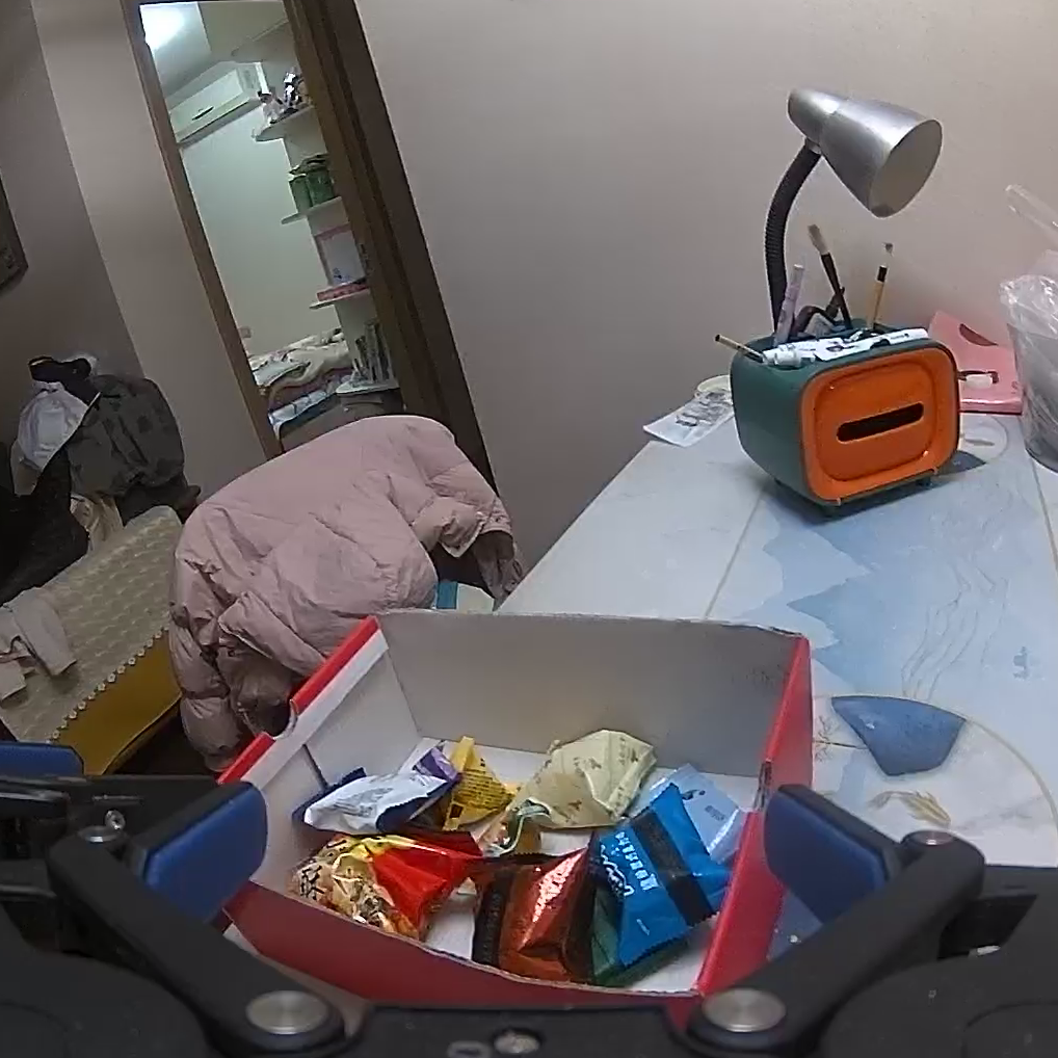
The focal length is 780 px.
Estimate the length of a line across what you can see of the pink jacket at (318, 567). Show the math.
True span ~ 57.0 cm
Opposite edges: (171, 658), (476, 471)
Span in pixels = sqrt((476 - 171)**2 + (658 - 471)**2) = 358 px
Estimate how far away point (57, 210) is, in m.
1.623
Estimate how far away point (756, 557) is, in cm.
64.6
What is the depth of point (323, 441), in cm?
118.5
